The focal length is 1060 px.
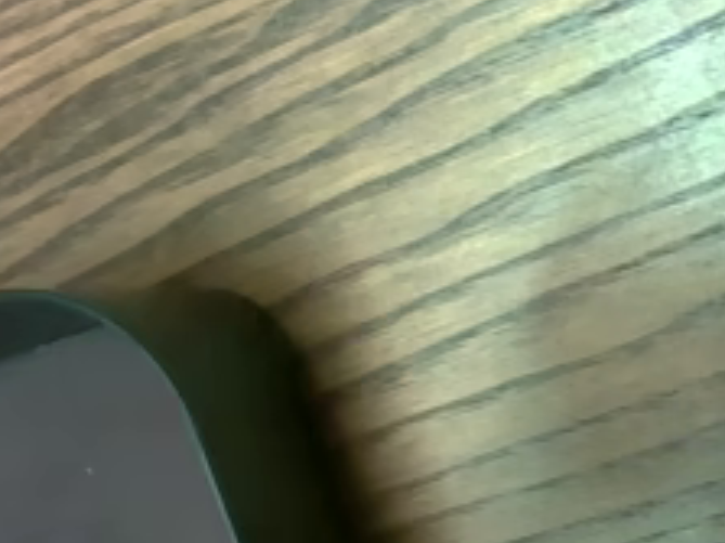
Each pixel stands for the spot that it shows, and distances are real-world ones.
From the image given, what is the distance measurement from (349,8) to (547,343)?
64 mm

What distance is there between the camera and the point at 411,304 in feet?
0.606

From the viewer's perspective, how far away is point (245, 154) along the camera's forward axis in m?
0.193

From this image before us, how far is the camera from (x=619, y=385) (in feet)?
0.562

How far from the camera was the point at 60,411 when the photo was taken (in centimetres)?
21.5

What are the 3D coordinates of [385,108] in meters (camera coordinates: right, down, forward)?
(0.005, -0.027, 0.181)

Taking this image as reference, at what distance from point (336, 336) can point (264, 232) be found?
0.072 feet

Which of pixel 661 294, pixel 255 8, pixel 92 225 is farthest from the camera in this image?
pixel 92 225

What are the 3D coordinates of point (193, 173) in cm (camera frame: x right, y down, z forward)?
(-2.8, -1.7, 19.8)

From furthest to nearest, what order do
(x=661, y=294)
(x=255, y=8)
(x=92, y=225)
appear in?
(x=92, y=225) → (x=255, y=8) → (x=661, y=294)

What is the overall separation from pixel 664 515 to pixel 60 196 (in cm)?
12.3

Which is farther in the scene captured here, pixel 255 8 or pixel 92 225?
pixel 92 225

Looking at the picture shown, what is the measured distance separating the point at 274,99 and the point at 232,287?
0.034 metres

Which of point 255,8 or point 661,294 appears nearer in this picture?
point 661,294

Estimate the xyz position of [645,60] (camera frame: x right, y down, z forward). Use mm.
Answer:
(44, -33, 162)

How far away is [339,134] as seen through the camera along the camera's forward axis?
0.609ft

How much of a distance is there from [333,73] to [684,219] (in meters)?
0.063

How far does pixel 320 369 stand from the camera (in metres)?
0.194

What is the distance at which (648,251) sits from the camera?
0.166m

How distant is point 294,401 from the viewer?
0.191 m

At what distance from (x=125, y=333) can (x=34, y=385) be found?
6.9cm

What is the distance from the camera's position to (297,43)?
18.6cm
